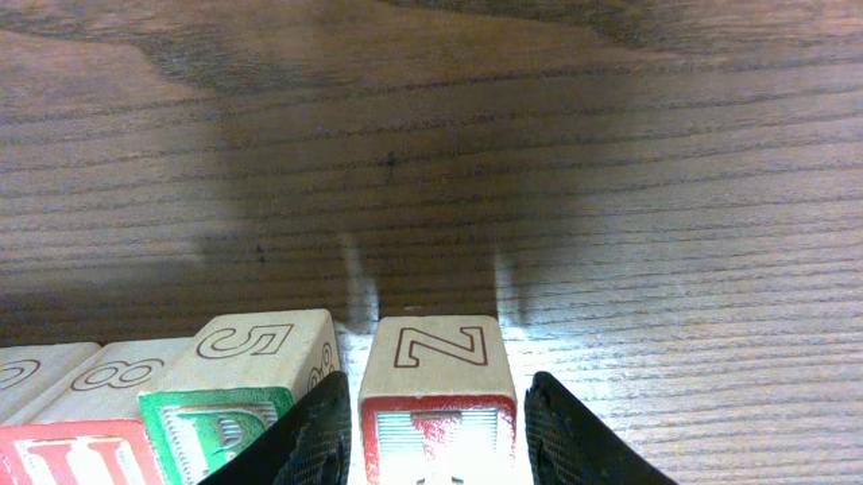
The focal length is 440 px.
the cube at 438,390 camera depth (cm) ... 8
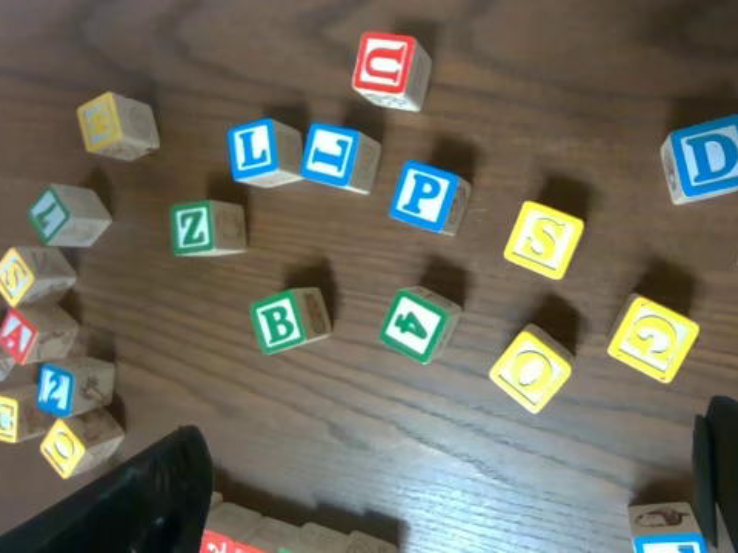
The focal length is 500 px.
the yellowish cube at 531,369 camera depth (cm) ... 24
